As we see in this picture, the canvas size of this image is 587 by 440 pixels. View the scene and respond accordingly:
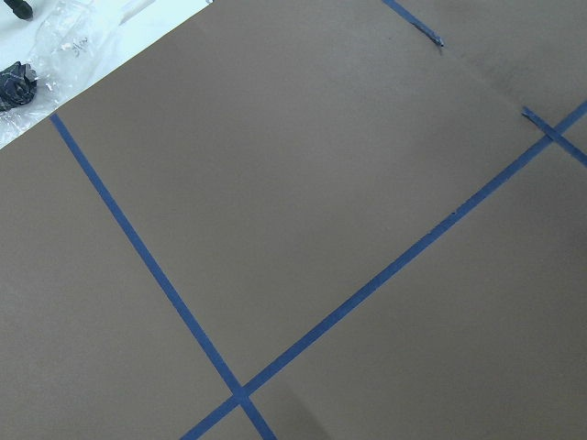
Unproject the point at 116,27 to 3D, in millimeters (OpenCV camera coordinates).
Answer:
(-281, -307, 671)

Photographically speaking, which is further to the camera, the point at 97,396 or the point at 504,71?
the point at 504,71

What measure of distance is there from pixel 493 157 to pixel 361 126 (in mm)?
139

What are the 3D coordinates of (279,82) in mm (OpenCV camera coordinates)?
(-17, -163, 494)

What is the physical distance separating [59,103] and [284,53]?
0.359 meters

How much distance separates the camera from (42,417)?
0.401 metres

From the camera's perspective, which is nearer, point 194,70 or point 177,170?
point 177,170

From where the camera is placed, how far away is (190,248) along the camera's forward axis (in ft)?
1.444

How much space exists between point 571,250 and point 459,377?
0.160 meters

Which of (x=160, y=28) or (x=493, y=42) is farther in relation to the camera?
(x=160, y=28)

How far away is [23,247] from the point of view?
1.515 ft

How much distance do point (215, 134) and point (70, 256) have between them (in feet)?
0.668

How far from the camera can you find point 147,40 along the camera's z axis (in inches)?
26.22

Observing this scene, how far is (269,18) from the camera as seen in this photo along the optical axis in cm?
52.5

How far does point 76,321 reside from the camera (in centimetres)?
42.8

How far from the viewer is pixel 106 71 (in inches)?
25.64

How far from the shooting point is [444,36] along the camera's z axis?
0.489 meters

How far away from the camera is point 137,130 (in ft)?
1.622

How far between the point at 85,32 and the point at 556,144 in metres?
0.657

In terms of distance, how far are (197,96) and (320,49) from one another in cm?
15.5

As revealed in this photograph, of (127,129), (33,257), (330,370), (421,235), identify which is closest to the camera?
(330,370)

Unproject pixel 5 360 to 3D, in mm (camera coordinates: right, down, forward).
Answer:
(-288, 138, 423)

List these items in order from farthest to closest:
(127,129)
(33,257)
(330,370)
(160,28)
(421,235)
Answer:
(160,28)
(127,129)
(33,257)
(421,235)
(330,370)
